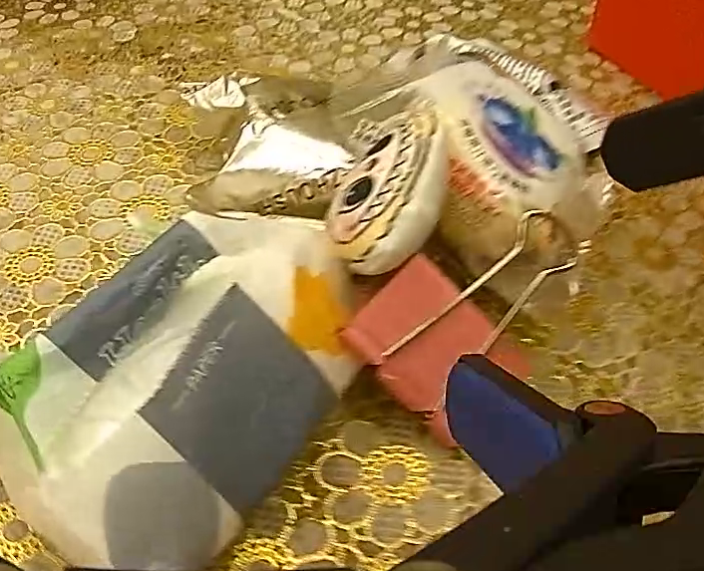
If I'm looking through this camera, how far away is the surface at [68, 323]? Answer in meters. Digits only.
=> 0.169
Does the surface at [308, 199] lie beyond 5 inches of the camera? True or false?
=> true
